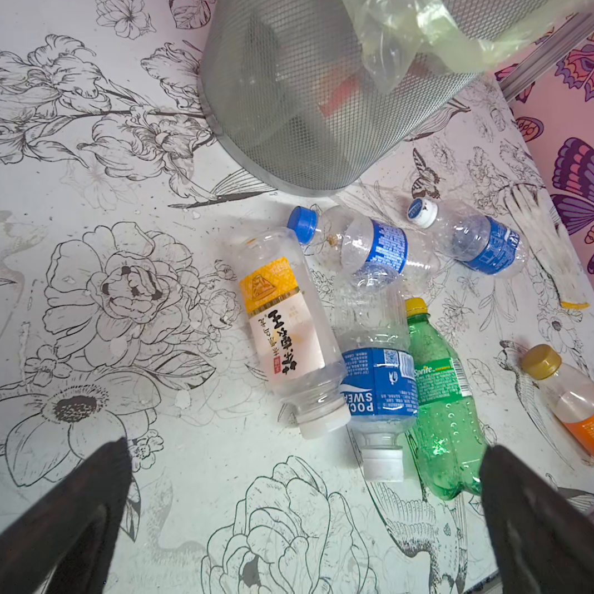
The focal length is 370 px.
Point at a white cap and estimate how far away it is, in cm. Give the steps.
Position in the image: (382, 460)
Endpoints: (362, 464), (402, 464)
Size in the image = 402 − 362 = 40 px
Actual size ≈ 3.0 cm
Depth = focal length × actual size ÷ size in the image = 370 × 3.0 ÷ 40 = 27.8 cm
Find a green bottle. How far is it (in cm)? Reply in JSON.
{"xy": [445, 437], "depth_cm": 31.1}
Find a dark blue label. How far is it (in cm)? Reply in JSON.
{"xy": [378, 386], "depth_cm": 28.6}
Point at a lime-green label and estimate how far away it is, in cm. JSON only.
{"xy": [441, 377], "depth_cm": 32.2}
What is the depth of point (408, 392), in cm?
28.9
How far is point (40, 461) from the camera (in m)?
0.219
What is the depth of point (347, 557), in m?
0.281
